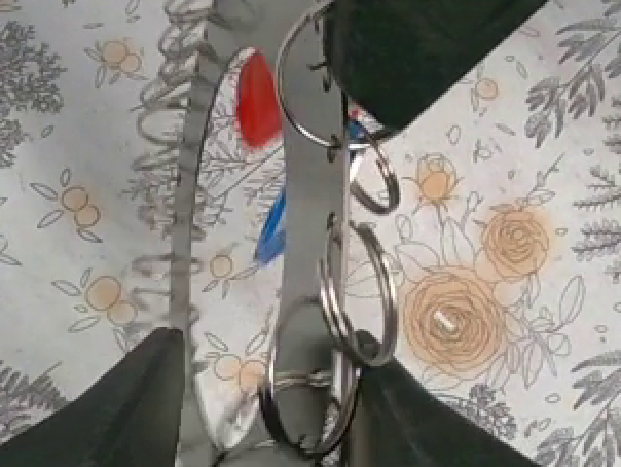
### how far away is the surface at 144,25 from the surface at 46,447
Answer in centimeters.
24.9 cm

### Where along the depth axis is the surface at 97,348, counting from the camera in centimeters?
27.5 cm

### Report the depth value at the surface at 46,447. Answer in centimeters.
9.0 cm

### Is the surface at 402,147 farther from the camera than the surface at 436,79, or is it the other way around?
the surface at 402,147

